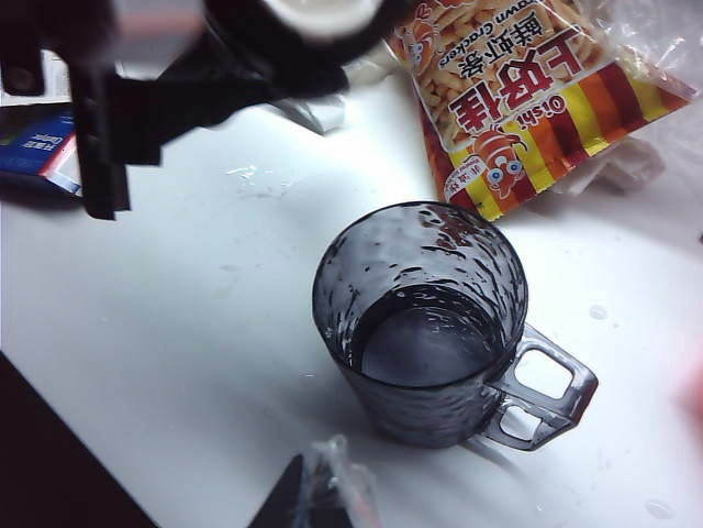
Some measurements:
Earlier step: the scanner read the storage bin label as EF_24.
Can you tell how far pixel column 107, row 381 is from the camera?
0.289 metres
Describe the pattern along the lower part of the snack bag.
It has red and yellow stripes.
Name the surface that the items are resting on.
A white tabletop
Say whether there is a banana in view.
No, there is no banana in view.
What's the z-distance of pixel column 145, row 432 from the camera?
0.269 metres
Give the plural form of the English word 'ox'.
Oxen
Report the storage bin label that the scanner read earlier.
EF_24
